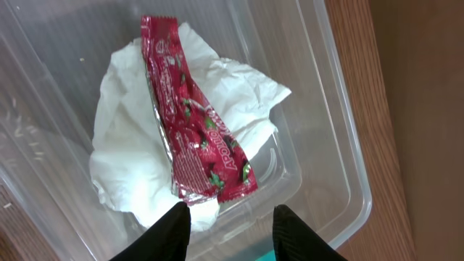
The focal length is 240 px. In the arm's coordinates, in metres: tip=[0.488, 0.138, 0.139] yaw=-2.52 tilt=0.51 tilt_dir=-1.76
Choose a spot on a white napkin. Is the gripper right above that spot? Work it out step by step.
White napkin: at (129, 163)
Going straight down, the gripper lands at: (188, 165)
Error right in the image ≈ -0.041 m
Error up in the image ≈ -0.002 m
Image right, in the arm's axes = (cos(yaw), sin(yaw)) = (cos(-2.52), sin(-2.52)) = (-0.813, -0.582)
Image up, in the arm's axes = (-sin(yaw), cos(yaw)) = (0.582, -0.813)
Move = error right × image right + error up × image up = -0.041 × (-0.813, -0.582) + (-0.002) × (0.582, -0.813) = (0.032, 0.025) m
Target = tip + move = (0.488, 0.138) + (0.032, 0.025) = (0.520, 0.163) m
Distance to move = √(0.032² + 0.025²) = 0.041 m
Lined up (within 0.02 m)? 0.041 ≥ 0.02, so no
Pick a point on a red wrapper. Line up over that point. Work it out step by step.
Red wrapper: at (213, 174)
Going straight down, the gripper lands at: (188, 165)
Error right in the image ≈ 0.018 m
Error up in the image ≈ -0.008 m
Image right, in the arm's axes = (cos(yaw), sin(yaw)) = (cos(-2.52), sin(-2.52)) = (-0.813, -0.582)
Image up, in the arm's axes = (-sin(yaw), cos(yaw)) = (0.582, -0.813)
Move = error right × image right + error up × image up = 0.018 × (-0.813, -0.582) + (-0.008) × (0.582, -0.813) = (-0.019, -0.004) m
Target = tip + move = (0.488, 0.138) + (-0.019, -0.004) = (0.469, 0.134) m
Distance to move = √((-0.019)² + (-0.004)²) = 0.019 m
Lined up before moving (within 0.02 m)? 0.019 < 0.02, so yes
